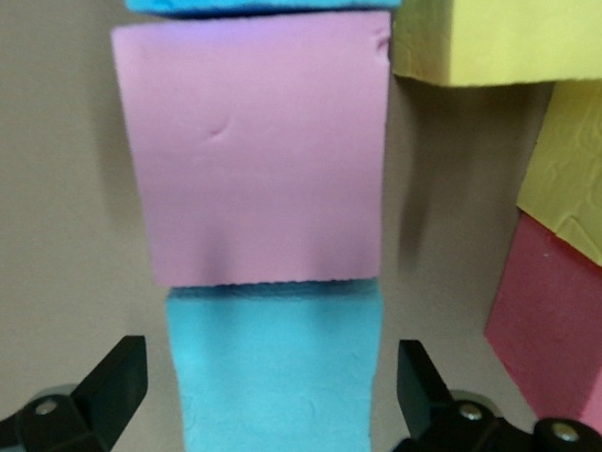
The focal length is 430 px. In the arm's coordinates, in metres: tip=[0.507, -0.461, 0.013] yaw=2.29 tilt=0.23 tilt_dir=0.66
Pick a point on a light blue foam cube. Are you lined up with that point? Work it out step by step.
Light blue foam cube: pixel (270, 417)
Going straight down, the gripper lands at: (273, 362)
Error right in the image ≈ 0.003 m
Error up in the image ≈ 0.012 m, after correcting for the viewing angle (in raw pixels, the point is below the landing spot)
Image right, in the arm's axes = (cos(yaw), sin(yaw)) = (cos(2.29), sin(2.29)) = (-0.659, 0.752)
Image up, in the arm's axes = (-sin(yaw), cos(yaw)) = (-0.752, -0.659)
Move = error right × image right + error up × image up = 0.003 × (-0.659, 0.752) + 0.012 × (-0.752, -0.659) = (-0.011, -0.006) m
Target = tip + move = (0.507, -0.461) + (-0.011, -0.006) = (0.496, -0.467) m
Distance to move = √((-0.011)² + (-0.006)²) = 0.013 m
Lined up (within 0.02 m)? 0.013 < 0.02, so yes
